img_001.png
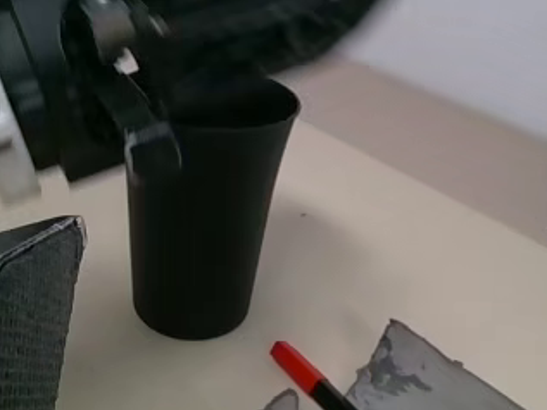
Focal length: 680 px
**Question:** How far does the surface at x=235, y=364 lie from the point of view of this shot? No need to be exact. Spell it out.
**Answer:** thirty-one centimetres

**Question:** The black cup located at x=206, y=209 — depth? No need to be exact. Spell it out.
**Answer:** twenty-seven centimetres

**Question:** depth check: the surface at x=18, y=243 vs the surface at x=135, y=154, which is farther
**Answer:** the surface at x=135, y=154

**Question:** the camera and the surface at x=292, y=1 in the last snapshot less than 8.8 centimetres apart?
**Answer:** no

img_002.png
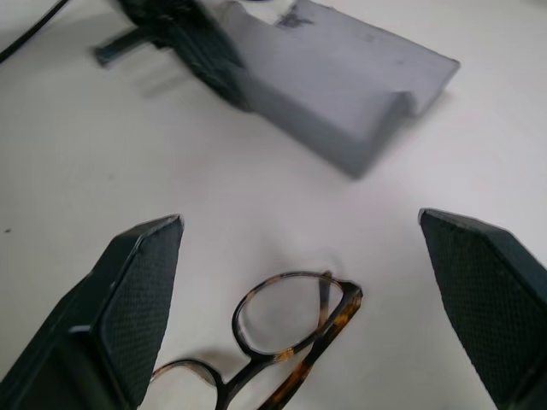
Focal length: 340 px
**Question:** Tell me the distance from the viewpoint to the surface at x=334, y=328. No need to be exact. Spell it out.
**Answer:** sixteen centimetres

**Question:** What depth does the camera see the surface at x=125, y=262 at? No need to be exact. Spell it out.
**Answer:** seven centimetres

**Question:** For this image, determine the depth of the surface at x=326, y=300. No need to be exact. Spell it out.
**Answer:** seventeen centimetres

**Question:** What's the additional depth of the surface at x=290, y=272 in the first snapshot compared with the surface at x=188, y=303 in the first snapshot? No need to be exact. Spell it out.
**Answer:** eight centimetres

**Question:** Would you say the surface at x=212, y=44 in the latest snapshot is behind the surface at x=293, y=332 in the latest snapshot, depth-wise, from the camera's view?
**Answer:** yes

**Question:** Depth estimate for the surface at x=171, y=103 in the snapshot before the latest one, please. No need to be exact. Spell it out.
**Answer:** sixteen centimetres

